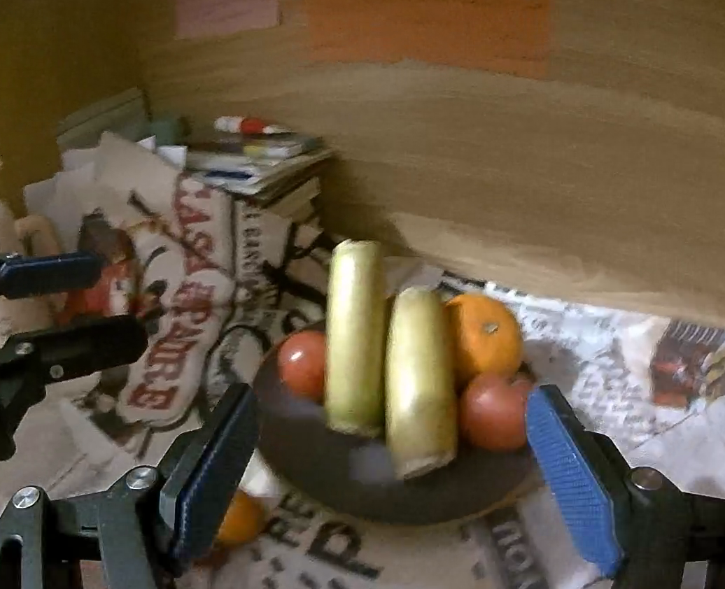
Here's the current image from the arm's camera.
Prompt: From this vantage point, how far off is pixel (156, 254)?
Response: About 36.1 cm

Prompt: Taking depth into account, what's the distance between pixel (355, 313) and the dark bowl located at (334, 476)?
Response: About 9.5 cm

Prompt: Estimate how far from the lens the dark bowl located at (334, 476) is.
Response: About 22.7 cm

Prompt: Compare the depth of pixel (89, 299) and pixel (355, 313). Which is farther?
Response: Pixel (89, 299)

